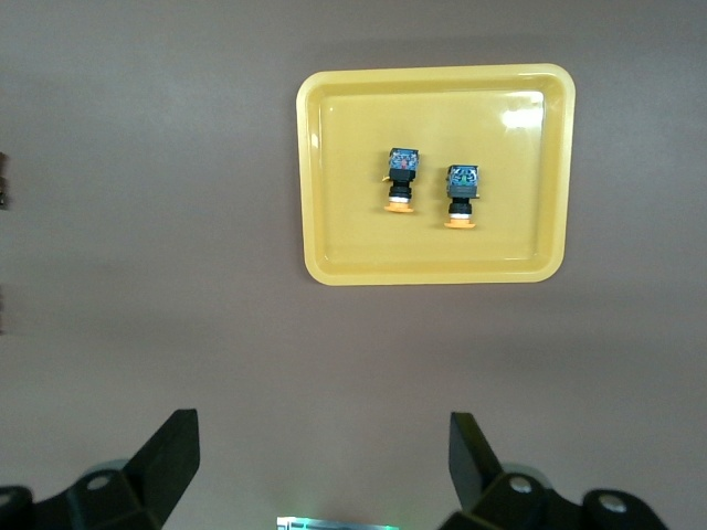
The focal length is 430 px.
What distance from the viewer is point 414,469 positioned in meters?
0.645

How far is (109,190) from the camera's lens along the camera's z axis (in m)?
0.579

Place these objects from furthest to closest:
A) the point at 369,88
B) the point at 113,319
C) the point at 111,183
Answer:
the point at 113,319, the point at 111,183, the point at 369,88

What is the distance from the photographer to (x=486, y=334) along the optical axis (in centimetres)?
59.5

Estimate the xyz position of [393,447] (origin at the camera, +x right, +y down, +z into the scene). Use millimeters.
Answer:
(56, 272, 639)

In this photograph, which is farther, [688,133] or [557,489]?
[557,489]

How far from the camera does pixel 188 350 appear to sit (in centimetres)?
62.2

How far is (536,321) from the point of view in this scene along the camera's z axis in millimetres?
588

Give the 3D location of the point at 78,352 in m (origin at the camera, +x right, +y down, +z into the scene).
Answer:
(-0.413, 0.128, 0.631)

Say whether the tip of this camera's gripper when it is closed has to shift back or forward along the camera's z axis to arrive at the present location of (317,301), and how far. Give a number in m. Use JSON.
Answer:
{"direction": "forward", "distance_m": 0.434}

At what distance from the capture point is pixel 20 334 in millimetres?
629

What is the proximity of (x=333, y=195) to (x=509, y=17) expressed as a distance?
30.5 centimetres

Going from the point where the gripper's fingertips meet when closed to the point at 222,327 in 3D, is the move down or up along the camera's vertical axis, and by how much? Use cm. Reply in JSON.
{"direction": "down", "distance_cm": 2.7}

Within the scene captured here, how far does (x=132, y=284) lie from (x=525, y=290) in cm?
55.0

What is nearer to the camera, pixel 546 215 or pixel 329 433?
pixel 546 215

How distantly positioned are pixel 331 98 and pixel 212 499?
0.631m

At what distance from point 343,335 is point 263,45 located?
39.3cm

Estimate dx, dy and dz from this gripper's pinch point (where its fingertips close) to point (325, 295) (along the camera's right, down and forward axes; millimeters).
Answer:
(-32, -20, 431)

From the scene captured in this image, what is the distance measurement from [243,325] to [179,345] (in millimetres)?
102

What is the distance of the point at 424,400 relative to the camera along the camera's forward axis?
0.620 metres

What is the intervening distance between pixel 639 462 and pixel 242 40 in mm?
805

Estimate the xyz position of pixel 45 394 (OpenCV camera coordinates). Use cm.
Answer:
(-47.5, 19.6, 64.8)

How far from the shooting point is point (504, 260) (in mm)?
575

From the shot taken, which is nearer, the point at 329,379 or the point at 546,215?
the point at 546,215

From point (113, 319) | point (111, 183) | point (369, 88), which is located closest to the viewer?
point (369, 88)

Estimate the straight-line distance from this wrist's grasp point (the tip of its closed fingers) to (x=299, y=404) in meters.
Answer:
0.495

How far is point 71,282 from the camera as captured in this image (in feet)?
1.997
